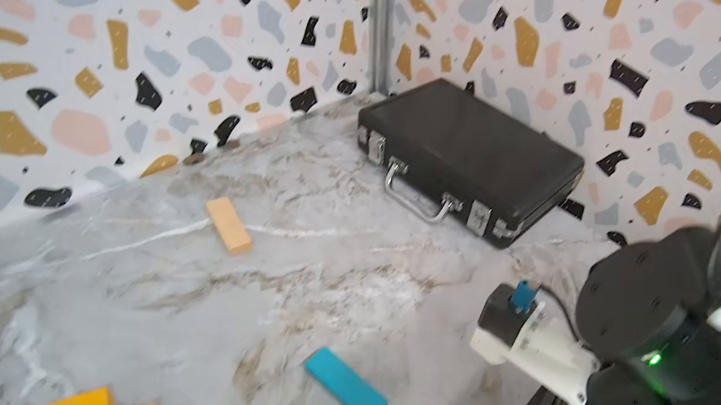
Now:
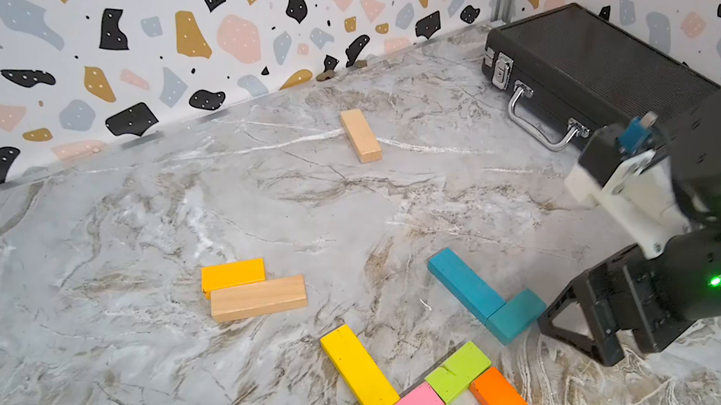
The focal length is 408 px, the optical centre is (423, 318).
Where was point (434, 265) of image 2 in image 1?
[311, 368]
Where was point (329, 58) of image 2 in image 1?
[195, 142]
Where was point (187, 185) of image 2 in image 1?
[17, 305]
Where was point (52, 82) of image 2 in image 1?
out of view
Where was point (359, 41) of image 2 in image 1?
[228, 122]
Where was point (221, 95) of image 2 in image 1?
[66, 191]
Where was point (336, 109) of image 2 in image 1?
[203, 198]
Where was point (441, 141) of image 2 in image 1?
[318, 223]
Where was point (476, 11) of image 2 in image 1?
[352, 84]
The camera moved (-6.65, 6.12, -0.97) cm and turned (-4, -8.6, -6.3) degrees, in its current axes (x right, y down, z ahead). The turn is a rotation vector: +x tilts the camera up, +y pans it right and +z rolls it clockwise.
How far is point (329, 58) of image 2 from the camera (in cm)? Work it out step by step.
Same point in image 1: (195, 142)
Lens distortion: small, but non-square pixels can throw off triangulation
Estimated depth ~ 64.6 cm
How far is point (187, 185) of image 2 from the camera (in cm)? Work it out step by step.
Same point in image 1: (17, 305)
Lens distortion: small, but non-square pixels can throw off triangulation
Estimated depth ~ 48.6 cm
